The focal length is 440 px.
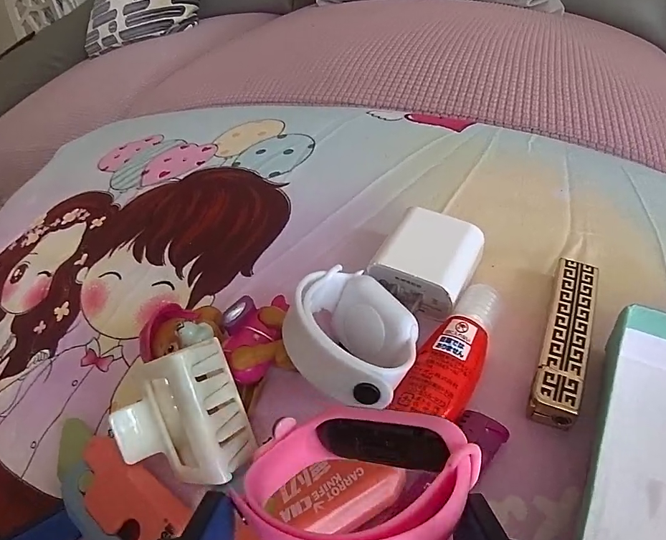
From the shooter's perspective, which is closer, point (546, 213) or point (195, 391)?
point (195, 391)

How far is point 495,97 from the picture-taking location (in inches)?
14.07

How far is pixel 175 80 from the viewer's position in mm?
563

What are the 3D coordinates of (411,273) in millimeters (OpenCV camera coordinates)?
(33, 1, 186)

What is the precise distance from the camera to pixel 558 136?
32.1 centimetres

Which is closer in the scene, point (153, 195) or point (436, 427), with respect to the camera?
point (436, 427)

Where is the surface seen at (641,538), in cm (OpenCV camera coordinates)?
(11.5, 8.9, 10.9)

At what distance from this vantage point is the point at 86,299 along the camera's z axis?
9.96 inches

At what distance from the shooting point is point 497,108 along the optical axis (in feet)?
1.138

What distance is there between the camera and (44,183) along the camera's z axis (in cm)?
40.2

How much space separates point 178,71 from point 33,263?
0.425 metres

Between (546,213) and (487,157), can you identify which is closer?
(546,213)

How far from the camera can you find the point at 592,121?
0.322 metres

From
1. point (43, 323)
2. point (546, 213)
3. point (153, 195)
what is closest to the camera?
point (546, 213)

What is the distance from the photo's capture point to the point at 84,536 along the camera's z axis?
135 millimetres

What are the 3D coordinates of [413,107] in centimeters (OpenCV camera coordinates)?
(6.8, -14.6, 36.6)

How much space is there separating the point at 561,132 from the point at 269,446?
1.087ft

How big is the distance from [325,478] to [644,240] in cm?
21.5

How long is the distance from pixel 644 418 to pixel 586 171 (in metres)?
0.176

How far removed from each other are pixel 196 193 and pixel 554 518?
28.3 centimetres

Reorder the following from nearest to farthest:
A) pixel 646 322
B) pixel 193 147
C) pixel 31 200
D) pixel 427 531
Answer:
pixel 427 531 → pixel 646 322 → pixel 193 147 → pixel 31 200

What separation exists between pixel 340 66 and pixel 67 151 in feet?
1.087

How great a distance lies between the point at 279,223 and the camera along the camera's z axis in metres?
0.256
